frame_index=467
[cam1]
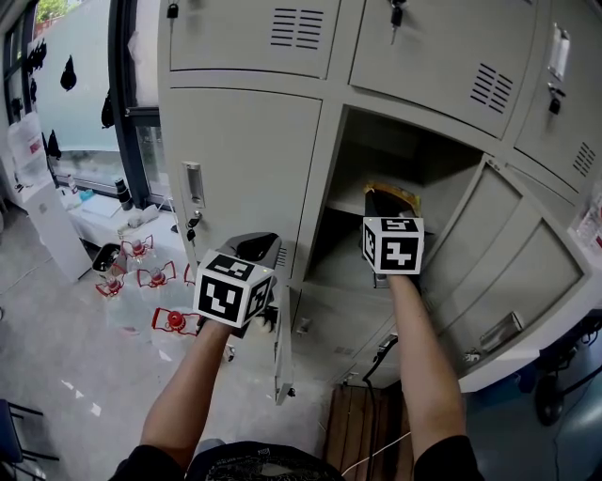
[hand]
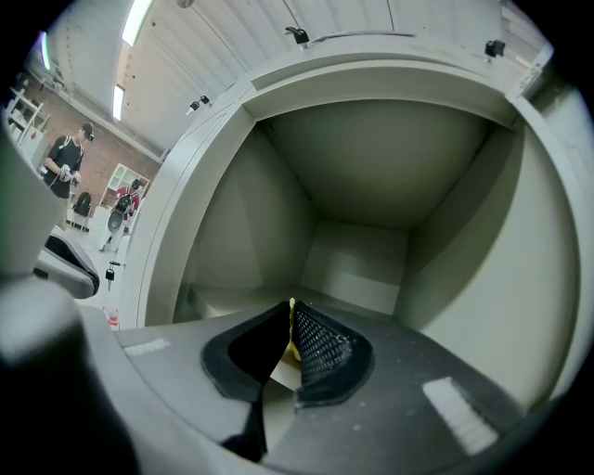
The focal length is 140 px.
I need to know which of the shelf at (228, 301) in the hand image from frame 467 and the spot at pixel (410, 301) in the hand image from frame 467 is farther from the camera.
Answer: The spot at pixel (410, 301) in the hand image from frame 467.
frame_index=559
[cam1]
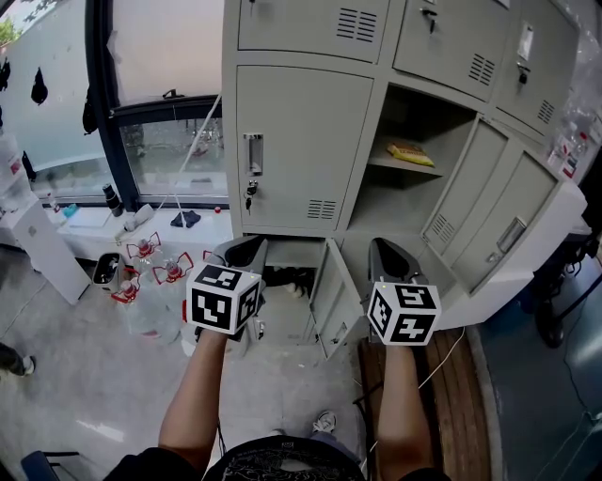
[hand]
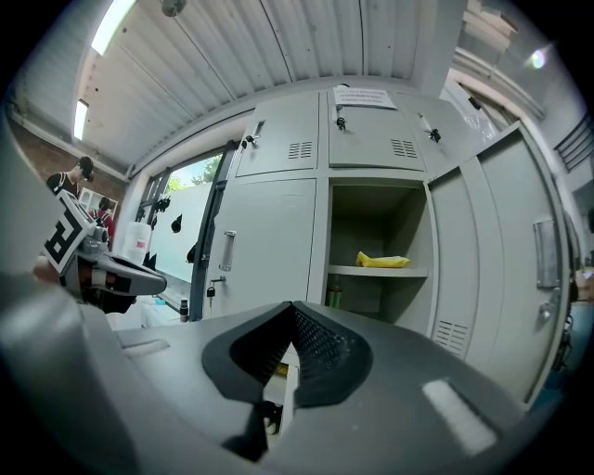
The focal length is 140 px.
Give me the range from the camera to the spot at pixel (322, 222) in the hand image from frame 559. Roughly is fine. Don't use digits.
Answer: Twelve inches.
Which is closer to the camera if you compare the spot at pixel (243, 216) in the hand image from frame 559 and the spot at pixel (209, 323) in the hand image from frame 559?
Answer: The spot at pixel (209, 323) in the hand image from frame 559.
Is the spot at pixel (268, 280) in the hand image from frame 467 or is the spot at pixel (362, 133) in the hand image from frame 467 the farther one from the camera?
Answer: The spot at pixel (268, 280) in the hand image from frame 467.
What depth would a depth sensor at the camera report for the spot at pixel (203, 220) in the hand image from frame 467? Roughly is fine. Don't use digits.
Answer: Five inches.
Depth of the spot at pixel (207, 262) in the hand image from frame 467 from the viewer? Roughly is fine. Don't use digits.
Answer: Six inches.
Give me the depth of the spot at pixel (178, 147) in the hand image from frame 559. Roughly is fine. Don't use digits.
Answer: Sixty-one inches.
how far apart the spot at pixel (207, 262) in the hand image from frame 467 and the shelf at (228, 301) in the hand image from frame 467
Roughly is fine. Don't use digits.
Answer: Two inches.
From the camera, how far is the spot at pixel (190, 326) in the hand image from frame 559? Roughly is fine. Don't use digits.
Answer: Two inches.
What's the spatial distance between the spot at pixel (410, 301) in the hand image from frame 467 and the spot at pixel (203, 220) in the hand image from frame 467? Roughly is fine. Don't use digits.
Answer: Fifteen inches.
